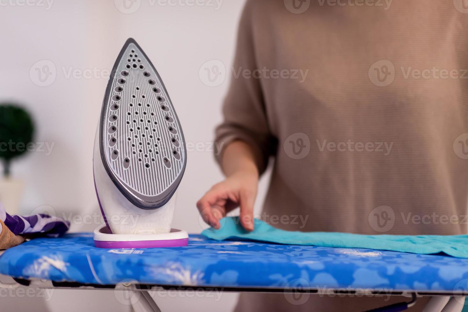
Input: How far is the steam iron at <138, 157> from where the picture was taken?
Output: ~76.8 centimetres
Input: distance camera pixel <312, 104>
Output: ~112.1 centimetres
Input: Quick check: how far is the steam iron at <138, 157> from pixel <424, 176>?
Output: ~57.9 centimetres
